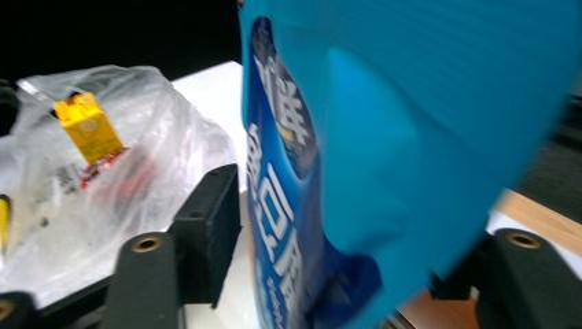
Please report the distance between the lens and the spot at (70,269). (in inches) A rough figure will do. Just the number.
9
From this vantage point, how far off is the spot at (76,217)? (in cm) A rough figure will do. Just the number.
25
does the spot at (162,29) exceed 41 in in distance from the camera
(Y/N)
N
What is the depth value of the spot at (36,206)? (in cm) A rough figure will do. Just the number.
31
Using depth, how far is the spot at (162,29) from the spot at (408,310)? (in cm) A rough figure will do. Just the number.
64
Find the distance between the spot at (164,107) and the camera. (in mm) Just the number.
310
